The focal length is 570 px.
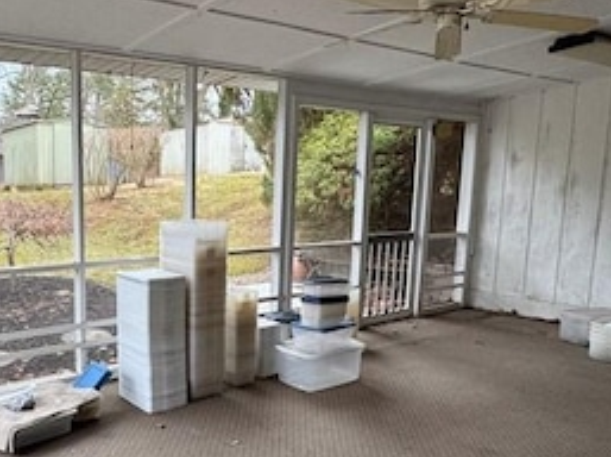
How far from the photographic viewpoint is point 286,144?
5.06 m

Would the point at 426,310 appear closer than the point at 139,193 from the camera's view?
No

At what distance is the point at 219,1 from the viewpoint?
301cm

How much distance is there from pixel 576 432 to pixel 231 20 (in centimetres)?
310

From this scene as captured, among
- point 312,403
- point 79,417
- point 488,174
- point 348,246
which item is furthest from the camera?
point 488,174

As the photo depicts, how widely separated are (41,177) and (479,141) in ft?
15.9

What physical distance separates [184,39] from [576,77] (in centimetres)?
391

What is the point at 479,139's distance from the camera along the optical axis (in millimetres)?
6926

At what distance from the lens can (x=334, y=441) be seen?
10.6ft

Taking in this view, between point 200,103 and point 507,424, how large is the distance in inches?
126

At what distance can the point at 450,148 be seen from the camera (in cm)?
697

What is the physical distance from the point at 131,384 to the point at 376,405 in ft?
5.32

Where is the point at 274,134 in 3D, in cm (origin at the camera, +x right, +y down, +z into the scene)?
(-37, -83, 537)

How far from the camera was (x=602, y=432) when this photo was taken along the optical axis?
3.71 meters

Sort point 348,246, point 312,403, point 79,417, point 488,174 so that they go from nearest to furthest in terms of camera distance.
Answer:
1. point 79,417
2. point 312,403
3. point 348,246
4. point 488,174

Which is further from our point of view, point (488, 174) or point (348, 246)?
point (488, 174)

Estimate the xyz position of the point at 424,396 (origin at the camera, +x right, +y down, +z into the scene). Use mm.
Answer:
(736, 1178, 4122)

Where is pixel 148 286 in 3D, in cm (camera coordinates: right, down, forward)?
(-101, 37, 340)

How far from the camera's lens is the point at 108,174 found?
4.07 m

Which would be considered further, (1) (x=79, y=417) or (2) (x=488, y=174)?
(2) (x=488, y=174)

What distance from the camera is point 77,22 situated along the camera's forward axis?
10.3ft

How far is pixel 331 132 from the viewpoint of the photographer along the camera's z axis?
6.51 m

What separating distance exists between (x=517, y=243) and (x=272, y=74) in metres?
3.40
